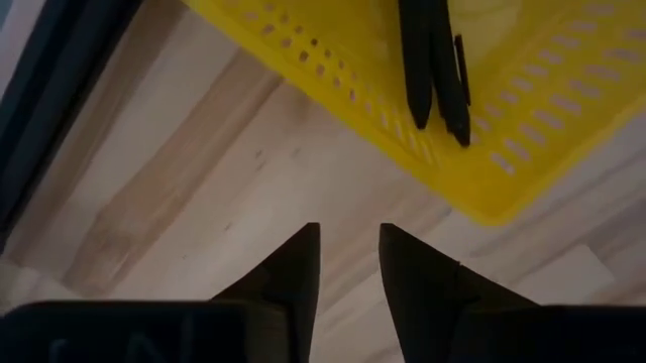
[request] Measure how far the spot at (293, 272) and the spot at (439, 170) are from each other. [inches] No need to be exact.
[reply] Roughly 3 inches.
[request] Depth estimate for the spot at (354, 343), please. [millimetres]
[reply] That's 223 millimetres.
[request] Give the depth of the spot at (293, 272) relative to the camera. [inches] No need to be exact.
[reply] 3 inches from the camera.
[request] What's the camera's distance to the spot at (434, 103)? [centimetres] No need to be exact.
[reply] I'd estimate 14 centimetres.
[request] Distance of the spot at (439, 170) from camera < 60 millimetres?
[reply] no
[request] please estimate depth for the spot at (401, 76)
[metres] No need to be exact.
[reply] 0.14 metres or so.
